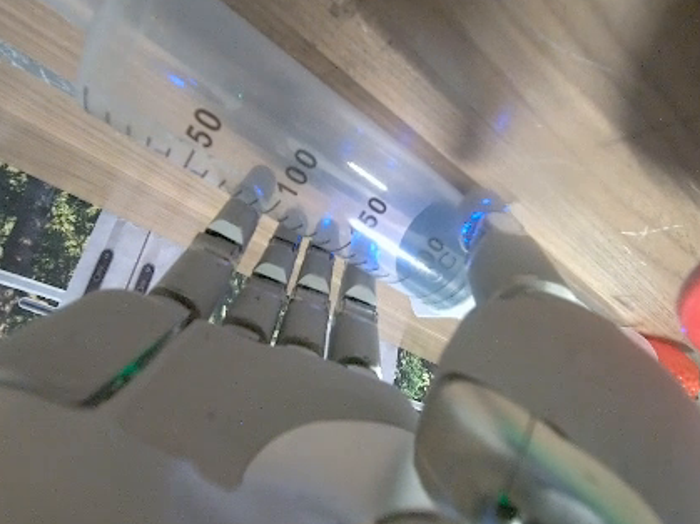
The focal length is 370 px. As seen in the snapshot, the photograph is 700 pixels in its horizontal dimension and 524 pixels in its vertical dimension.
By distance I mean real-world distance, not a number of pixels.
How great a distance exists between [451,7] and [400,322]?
0.412 meters

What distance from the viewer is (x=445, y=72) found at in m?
0.131

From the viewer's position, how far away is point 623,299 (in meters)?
0.248

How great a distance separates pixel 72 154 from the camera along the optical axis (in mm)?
295

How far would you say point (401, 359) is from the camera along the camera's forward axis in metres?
0.679

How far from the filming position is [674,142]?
13.3cm

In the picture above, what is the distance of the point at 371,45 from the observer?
0.130 m

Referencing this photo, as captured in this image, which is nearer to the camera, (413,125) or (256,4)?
(256,4)

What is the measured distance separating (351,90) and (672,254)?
0.565 ft

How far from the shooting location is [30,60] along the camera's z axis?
0.631 feet

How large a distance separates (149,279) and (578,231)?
43.9 centimetres

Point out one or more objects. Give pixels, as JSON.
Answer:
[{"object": "marked barrel", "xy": [274, 107]}]

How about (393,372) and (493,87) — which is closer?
(493,87)

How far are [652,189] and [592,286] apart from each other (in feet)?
0.345

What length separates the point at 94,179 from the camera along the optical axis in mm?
332

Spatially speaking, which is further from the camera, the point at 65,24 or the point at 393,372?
the point at 393,372

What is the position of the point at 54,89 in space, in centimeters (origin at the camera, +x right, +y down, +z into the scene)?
(-17.5, -9.5, 21.2)

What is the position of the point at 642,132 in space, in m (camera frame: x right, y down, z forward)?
(0.099, -0.041, 0.132)
